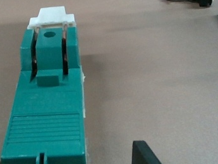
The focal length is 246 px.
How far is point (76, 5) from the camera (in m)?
0.340
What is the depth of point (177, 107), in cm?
18.1
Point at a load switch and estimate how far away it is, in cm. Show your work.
Pixel: (50, 109)
Endpoints: (14, 97), (83, 95)
Size in pixels = sqrt((83 - 14)^2 + (97 - 95)^2) = 69 px
Physical size: about 4.3 cm
Distance = focal length * physical size / size in pixels = 246 * 4.3 / 69 = 15.3 cm
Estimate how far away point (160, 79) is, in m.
0.207
